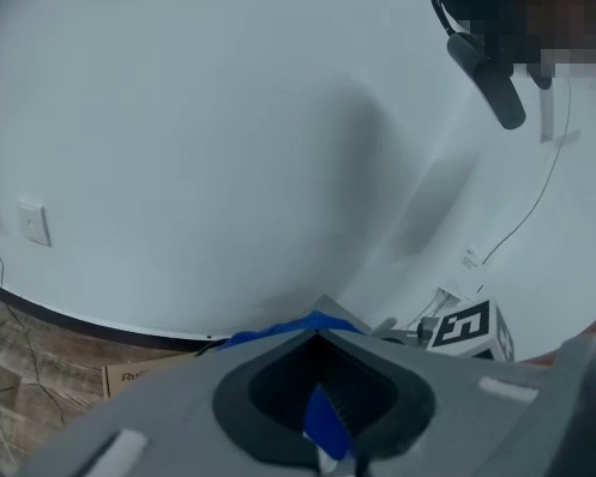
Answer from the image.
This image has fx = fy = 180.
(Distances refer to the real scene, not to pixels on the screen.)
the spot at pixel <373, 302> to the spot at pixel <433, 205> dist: 36.6 cm.
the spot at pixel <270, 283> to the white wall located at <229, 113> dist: 37.4 cm.
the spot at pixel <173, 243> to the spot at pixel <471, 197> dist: 81.3 cm.
